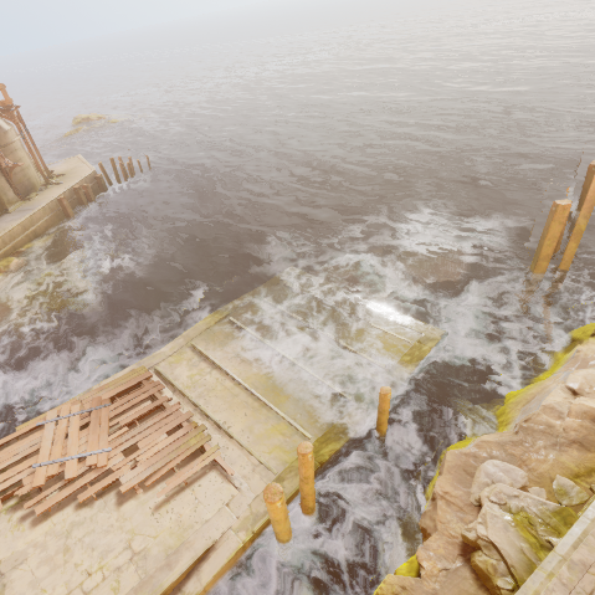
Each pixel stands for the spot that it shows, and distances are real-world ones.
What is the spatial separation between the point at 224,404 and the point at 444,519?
20.3ft

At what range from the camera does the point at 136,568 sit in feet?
26.1

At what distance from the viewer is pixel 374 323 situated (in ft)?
46.3

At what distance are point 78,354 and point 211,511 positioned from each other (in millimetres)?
9561

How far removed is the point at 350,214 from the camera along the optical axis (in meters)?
22.4

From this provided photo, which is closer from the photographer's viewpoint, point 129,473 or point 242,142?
point 129,473

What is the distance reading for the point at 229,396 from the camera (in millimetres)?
11830

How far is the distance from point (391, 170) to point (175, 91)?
182ft

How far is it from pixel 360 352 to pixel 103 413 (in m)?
7.95

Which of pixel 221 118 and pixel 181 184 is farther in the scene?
pixel 221 118

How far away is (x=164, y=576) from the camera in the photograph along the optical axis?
785cm

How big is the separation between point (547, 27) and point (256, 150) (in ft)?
185

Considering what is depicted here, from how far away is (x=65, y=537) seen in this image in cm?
839

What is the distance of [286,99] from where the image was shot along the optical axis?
48.0 metres

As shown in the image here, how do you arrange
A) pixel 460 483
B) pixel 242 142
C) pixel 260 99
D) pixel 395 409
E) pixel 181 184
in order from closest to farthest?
pixel 460 483
pixel 395 409
pixel 181 184
pixel 242 142
pixel 260 99

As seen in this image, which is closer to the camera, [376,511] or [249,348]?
[376,511]

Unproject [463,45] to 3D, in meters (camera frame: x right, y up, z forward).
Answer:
(24.50, 37.57, 60.25)

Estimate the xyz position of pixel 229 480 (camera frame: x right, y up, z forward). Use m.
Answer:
(-1.68, -4.40, 9.65)

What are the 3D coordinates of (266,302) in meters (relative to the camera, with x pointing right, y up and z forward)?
(-1.26, -0.17, 15.48)

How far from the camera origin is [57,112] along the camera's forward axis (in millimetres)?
67168

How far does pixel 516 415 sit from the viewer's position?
10.1 metres

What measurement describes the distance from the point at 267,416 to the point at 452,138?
1052 inches

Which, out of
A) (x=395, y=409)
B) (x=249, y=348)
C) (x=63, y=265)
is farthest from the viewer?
(x=63, y=265)
